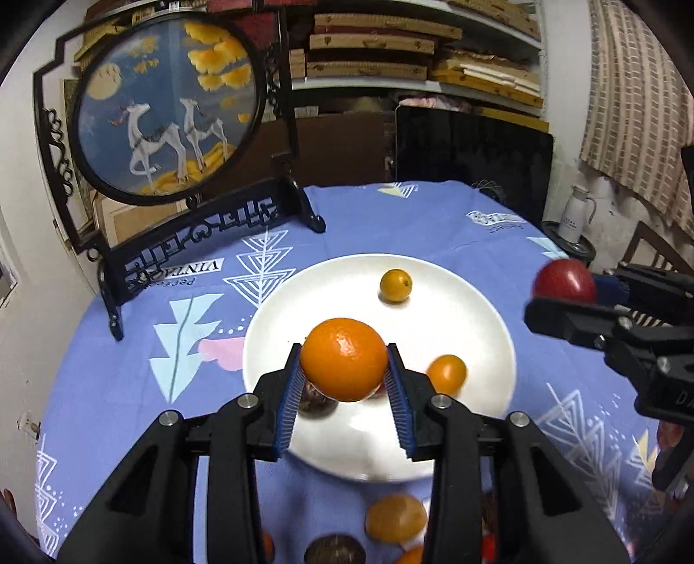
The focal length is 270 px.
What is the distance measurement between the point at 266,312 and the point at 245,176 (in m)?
0.98

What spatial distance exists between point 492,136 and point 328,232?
106.1 cm

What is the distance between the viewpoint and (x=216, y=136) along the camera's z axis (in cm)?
31.5

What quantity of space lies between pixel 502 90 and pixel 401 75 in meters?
0.52

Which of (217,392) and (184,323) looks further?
(184,323)

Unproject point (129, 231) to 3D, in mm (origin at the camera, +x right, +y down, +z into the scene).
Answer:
(-1034, -260, 964)

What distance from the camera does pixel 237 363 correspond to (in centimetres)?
24.8

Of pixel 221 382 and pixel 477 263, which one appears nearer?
pixel 221 382

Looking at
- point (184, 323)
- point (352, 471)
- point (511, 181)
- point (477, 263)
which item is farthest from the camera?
point (511, 181)

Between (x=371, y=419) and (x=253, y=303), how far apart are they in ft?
0.66

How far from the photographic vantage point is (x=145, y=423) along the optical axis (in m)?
0.19

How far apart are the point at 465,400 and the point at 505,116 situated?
4.508ft

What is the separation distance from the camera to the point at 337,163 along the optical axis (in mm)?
1062

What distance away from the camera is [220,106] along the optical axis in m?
0.29

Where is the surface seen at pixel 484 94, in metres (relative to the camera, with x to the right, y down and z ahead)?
(0.695, -0.939, 0.926)

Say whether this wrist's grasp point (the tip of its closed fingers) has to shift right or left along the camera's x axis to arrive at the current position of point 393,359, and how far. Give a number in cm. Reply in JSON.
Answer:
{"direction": "right", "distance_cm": 2.1}

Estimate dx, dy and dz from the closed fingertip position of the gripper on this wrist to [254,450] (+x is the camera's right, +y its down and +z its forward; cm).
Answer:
(-2.5, 1.2, -6.9)

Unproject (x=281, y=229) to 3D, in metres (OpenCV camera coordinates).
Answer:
(-0.112, -0.101, 0.466)

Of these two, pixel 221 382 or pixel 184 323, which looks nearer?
pixel 221 382

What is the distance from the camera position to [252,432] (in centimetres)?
6.6

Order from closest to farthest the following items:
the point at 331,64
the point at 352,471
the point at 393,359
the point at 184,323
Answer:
the point at 393,359 → the point at 352,471 → the point at 184,323 → the point at 331,64

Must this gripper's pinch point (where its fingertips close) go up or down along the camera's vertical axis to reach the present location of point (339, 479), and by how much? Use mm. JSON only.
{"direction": "down", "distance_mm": 114}

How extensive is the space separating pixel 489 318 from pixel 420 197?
0.38 m

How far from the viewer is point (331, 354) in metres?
0.09

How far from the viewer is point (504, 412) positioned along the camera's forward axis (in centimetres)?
16.3

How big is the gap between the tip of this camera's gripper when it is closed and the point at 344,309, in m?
0.17

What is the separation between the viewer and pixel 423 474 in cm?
13.8
